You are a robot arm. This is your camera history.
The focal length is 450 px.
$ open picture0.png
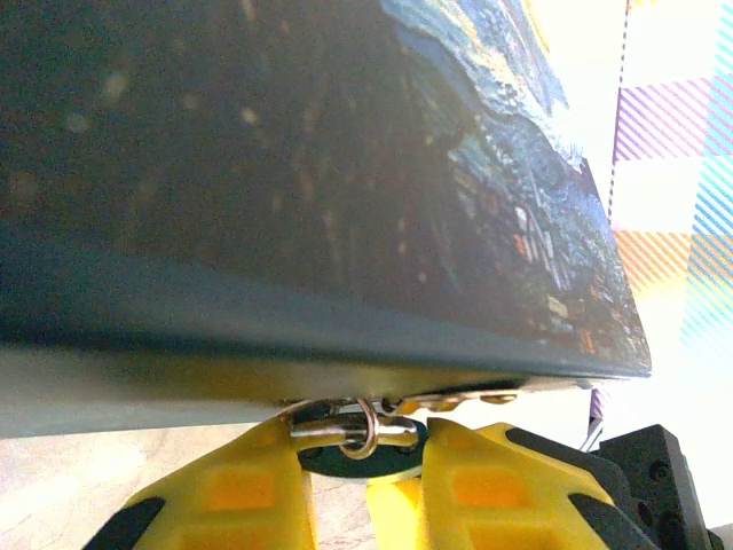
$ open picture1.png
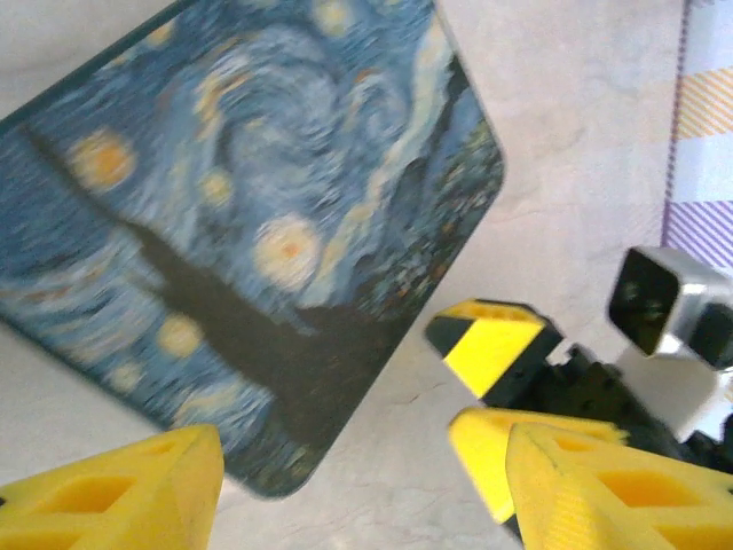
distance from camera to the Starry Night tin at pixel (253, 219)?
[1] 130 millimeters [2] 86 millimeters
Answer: 1
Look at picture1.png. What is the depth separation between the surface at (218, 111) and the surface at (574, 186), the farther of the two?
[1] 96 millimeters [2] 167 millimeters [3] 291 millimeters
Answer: 3
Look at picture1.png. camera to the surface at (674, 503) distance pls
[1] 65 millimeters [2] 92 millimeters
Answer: 1
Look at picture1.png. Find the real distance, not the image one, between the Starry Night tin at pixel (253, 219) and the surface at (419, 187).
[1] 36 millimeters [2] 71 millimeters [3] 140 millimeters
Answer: 2
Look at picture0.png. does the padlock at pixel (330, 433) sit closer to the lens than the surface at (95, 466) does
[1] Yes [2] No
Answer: 1
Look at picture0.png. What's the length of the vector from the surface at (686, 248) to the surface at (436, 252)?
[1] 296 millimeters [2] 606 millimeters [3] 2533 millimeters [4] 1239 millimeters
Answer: 2
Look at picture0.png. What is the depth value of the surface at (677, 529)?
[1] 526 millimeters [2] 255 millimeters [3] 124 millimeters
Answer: 3
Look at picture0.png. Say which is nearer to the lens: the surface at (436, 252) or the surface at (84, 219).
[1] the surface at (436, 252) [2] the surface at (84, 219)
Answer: 2
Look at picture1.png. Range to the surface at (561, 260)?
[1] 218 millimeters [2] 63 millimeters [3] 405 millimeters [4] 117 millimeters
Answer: 3
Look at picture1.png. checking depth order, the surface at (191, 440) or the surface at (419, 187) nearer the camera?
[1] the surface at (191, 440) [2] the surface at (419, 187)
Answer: 1
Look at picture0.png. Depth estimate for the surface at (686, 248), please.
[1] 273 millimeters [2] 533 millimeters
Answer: 2
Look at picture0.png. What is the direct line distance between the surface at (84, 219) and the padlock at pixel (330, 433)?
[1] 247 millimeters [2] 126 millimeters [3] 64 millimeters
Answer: 3
